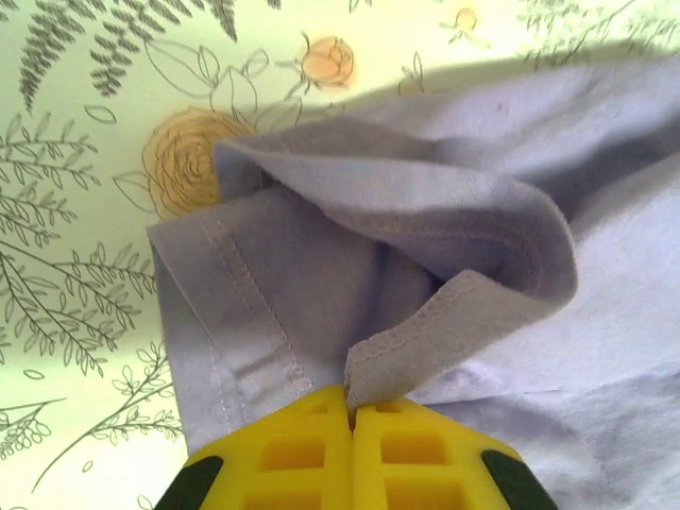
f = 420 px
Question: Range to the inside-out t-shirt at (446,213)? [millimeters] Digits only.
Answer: 127

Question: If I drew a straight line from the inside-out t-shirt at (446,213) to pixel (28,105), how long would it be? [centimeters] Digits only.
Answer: 13.3

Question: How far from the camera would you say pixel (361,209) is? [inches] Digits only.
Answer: 5.0

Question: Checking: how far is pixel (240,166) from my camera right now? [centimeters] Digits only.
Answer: 13.5

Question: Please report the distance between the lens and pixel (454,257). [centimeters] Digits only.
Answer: 13.4

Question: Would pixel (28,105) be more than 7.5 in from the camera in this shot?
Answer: No.

